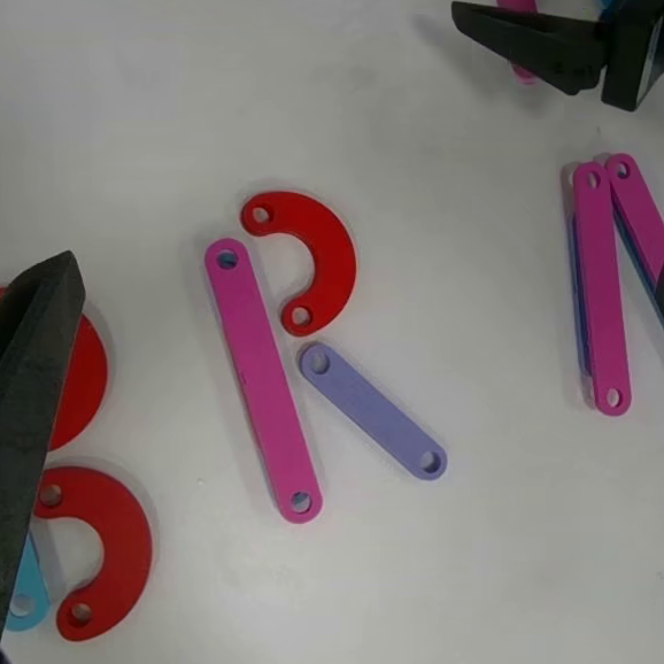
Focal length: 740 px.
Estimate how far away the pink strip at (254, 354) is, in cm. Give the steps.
True size ≈ 13.2 cm
Endpoints: (221, 239), (303, 521)
Size in the image = √((303 - 221)² + (521 - 239)²) = 294 px
Depth = focal length × true size / size in the image = 740 × 13.2 / 294 = 33.2 cm
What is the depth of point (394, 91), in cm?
37.3
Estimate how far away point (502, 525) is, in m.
0.362
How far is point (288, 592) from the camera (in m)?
0.334
